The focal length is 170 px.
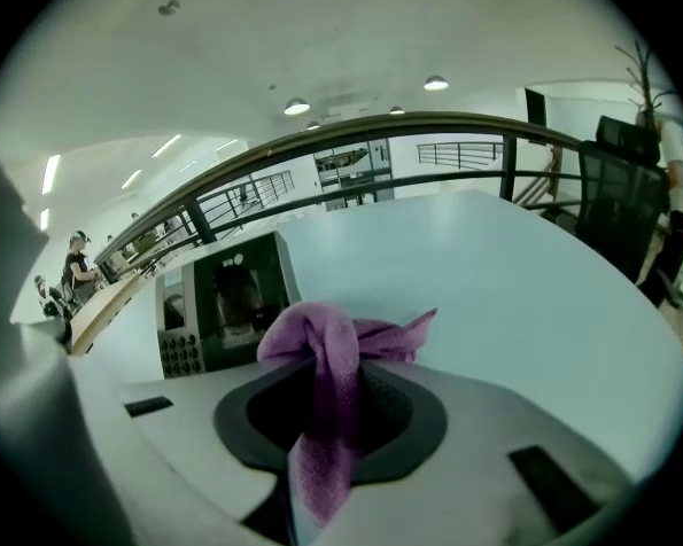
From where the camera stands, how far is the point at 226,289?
0.441 feet

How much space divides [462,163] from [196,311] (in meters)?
5.635

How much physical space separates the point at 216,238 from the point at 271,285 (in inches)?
31.08

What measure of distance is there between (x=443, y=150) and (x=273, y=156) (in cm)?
573.0

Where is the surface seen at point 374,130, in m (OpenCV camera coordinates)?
(0.112, -0.456, 0.455)

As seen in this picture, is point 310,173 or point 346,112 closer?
point 346,112

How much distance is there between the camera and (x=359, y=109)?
12.243 feet

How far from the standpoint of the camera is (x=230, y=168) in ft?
1.619

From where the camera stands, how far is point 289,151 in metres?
0.488

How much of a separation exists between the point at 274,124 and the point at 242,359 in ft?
17.651

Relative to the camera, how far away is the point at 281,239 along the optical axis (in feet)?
0.509

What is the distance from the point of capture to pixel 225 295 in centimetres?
13.3

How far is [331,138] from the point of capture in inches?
18.39

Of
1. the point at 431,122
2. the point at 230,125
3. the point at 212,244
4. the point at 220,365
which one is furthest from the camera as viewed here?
the point at 230,125

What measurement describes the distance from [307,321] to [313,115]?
5.799 meters

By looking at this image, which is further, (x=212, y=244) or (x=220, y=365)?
(x=212, y=244)

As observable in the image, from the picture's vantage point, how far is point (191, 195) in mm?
536

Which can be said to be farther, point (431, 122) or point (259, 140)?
point (259, 140)

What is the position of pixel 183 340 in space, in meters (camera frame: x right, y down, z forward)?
(-0.144, 0.064, 0.119)

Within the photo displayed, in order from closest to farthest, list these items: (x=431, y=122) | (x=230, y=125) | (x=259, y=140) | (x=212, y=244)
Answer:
1. (x=431, y=122)
2. (x=212, y=244)
3. (x=230, y=125)
4. (x=259, y=140)

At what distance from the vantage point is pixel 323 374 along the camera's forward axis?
0.298 feet

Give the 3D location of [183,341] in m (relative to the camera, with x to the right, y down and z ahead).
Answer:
(-0.144, 0.065, 0.119)

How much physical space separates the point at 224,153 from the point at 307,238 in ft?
17.040
